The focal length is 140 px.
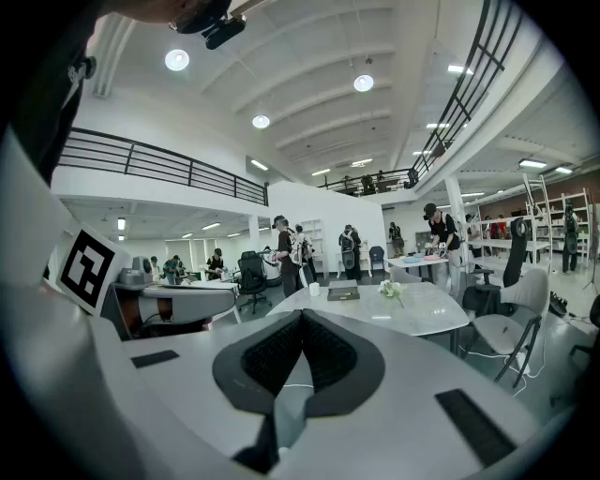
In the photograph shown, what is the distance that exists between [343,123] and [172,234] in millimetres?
9252

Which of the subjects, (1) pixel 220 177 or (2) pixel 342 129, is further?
(2) pixel 342 129

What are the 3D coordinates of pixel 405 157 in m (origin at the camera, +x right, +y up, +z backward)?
(5.589, 4.473, -6.072)

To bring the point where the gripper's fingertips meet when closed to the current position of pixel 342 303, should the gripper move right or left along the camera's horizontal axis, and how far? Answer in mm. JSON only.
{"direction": "right", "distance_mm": 284}

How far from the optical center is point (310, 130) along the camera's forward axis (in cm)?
546.0

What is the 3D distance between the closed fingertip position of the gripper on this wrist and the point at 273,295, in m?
3.53

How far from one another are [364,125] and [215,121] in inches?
239.27

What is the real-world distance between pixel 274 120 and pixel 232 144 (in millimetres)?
2076

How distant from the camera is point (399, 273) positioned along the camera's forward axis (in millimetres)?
1363

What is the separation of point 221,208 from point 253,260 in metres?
1.90

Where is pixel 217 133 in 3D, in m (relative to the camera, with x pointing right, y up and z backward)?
(-2.795, 3.431, -3.545)

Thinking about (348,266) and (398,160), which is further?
(398,160)

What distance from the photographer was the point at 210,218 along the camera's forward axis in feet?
14.93

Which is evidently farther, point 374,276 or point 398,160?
point 398,160

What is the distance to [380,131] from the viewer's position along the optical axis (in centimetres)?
539.9

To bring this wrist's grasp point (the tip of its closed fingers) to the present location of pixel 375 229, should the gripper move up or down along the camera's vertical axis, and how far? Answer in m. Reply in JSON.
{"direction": "up", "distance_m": 0.351}

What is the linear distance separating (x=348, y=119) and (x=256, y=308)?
751.9 centimetres

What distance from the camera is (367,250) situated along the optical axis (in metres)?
3.98

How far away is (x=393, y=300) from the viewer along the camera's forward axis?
0.79 meters

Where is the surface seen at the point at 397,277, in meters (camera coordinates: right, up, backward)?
(1.003, -0.417, -1.318)

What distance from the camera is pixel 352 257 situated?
3527mm

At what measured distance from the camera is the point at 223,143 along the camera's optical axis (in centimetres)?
381.2

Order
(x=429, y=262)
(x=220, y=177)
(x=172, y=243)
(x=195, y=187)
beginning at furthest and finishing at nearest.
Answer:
(x=172, y=243) > (x=220, y=177) > (x=195, y=187) > (x=429, y=262)

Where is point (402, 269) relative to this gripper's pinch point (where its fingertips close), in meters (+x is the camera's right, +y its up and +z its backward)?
(1.150, -0.299, -1.301)

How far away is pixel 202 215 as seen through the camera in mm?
3986

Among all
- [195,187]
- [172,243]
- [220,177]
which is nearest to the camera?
[195,187]

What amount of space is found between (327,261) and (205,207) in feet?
12.57
